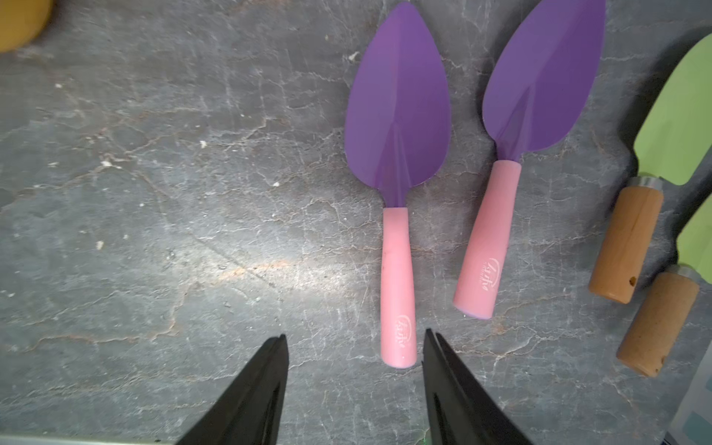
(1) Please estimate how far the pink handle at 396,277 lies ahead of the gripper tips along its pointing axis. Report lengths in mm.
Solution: 73
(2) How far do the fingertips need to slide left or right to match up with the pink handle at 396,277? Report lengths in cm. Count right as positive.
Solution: 3
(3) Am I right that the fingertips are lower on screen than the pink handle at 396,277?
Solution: yes
